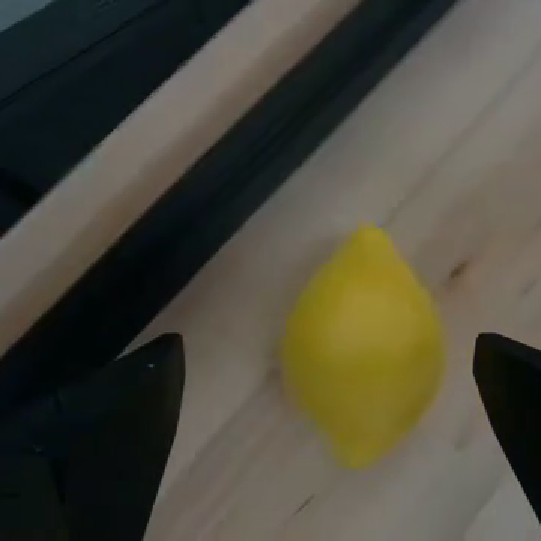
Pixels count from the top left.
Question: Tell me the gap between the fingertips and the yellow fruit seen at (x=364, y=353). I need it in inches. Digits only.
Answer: 0.3

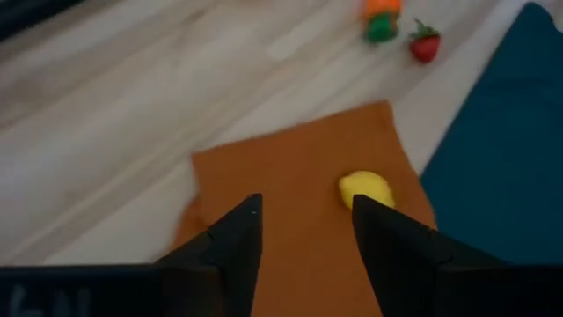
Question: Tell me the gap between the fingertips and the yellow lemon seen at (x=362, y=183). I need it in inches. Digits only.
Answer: 7.2

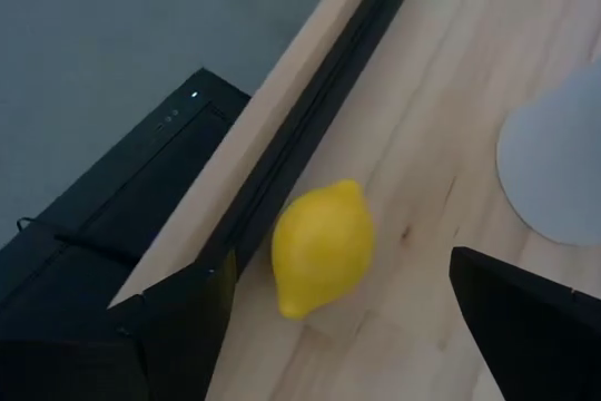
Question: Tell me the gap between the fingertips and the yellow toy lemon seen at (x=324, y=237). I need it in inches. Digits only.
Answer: 1.3

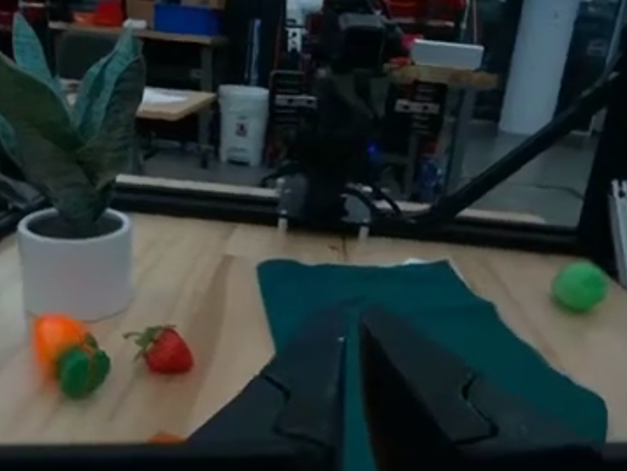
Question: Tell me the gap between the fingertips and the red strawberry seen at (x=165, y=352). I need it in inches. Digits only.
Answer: 13.2

